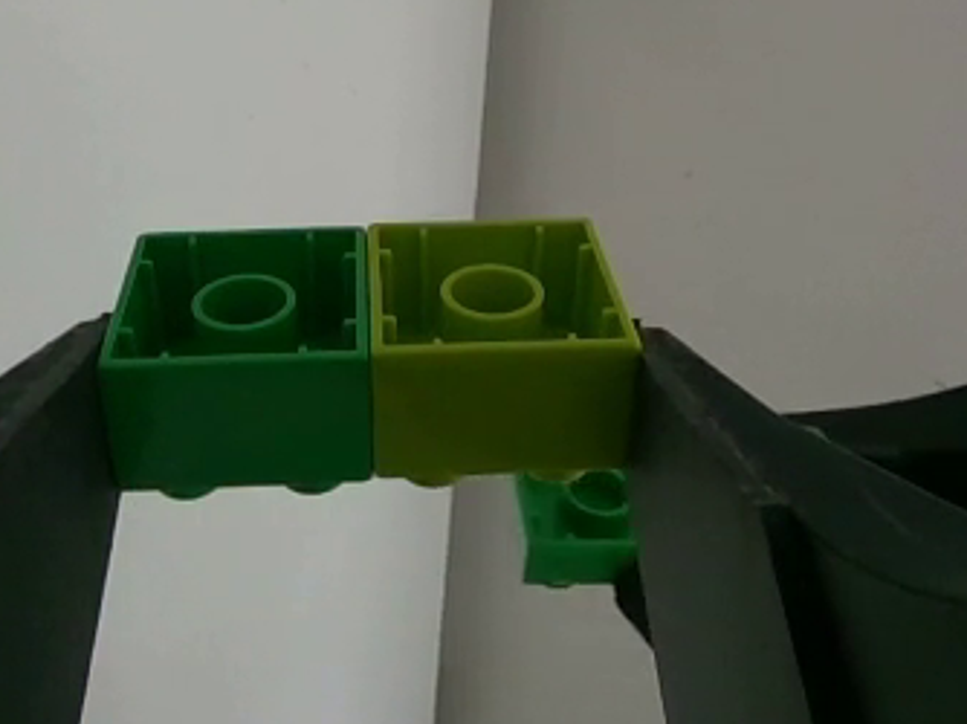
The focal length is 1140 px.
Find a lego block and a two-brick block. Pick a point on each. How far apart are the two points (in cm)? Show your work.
Lego block: at (235, 340), depth: about 13.8 cm
Two-brick block: at (444, 403), depth: about 13.5 cm
Offset across the image: about 2.6 cm
Depth offset = 13.8 - 13.5 = 0.3 cm
Distance = sqrt(offset across the image^2 + depth offset^2) = sqrt(2.6^2 + 0.3^2) = 2.6 cm
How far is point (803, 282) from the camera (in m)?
0.83
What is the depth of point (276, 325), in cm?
13.9
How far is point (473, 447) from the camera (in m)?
0.14
